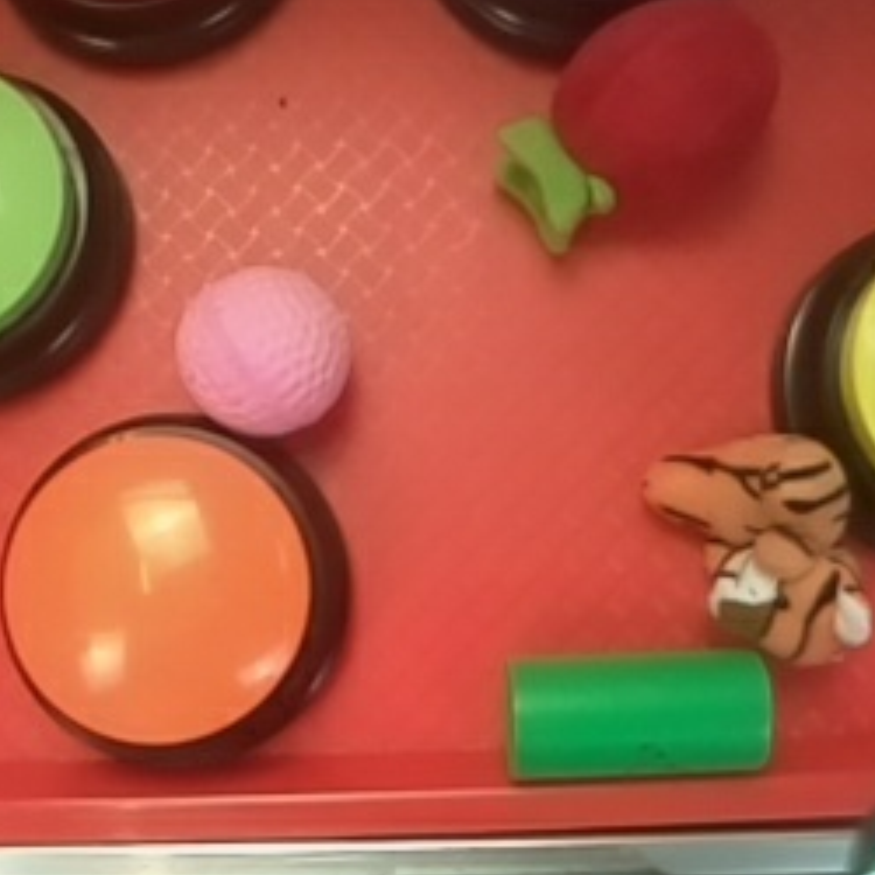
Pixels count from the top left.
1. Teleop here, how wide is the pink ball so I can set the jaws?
Around 3.9cm across.
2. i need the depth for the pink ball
About 26.2cm from the camera.
